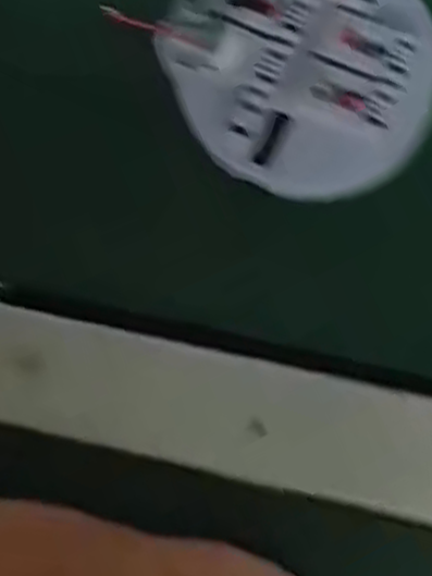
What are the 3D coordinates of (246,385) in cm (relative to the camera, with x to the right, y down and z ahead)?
(1.1, 3.4, 31.7)

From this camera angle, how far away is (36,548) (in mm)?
294

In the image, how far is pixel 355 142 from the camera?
321 mm

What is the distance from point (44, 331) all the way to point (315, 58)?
5.64 inches

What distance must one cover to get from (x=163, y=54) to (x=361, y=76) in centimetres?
7.6

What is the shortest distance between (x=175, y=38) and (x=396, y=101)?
0.288ft

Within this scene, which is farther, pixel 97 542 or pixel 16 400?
pixel 16 400

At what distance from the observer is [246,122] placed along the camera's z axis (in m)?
0.322

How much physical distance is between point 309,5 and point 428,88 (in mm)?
58

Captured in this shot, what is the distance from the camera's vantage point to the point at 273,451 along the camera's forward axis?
31.1cm

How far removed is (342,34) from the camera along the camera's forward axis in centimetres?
32.1

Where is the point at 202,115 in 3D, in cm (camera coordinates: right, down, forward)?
(-0.5, -6.5, 32.3)

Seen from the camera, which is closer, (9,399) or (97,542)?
(97,542)

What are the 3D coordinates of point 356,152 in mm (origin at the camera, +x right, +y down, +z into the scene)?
(54, -51, 323)

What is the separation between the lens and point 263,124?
0.324 metres

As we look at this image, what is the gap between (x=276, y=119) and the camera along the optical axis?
0.329 m

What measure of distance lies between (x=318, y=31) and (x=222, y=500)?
0.176 m

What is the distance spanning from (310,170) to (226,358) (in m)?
0.077

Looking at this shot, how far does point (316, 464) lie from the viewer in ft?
1.011

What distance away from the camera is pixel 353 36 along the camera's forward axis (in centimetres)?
32.1
